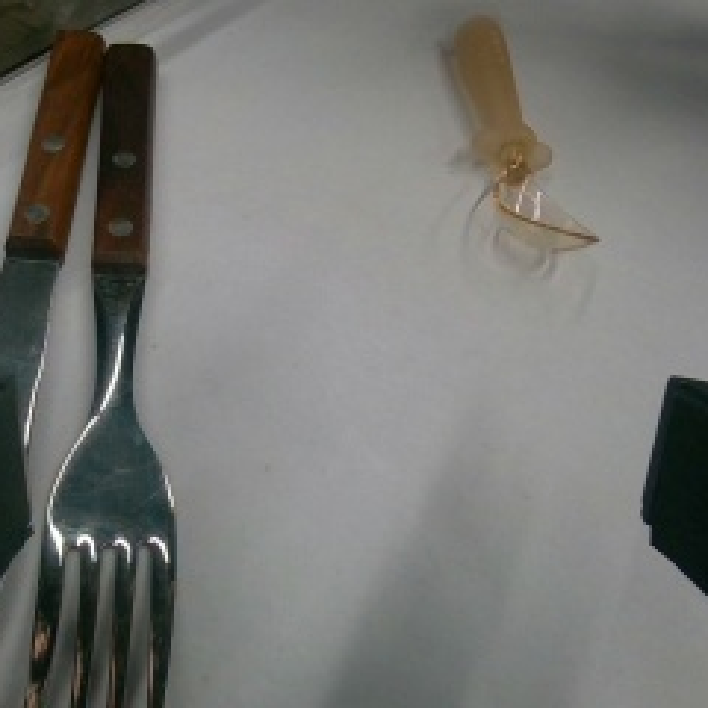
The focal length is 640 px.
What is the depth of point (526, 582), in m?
0.128
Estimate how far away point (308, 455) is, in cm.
13.8
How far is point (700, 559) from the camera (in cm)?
7.2
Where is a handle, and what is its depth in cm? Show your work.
Position in the image: (75, 66)
Edges: (30, 138), (84, 150)
Span in the image = sqrt((84 - 30)^2 + (150 - 138)^2) = 55 px
Actual span: about 1.5 cm
Distance from the camera = focal length * actual span / span in the image = 640 * 1.5 / 55 = 17.5 cm
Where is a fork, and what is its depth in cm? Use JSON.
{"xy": [110, 505], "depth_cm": 12.3}
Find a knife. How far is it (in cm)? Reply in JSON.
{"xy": [13, 334], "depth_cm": 14.1}
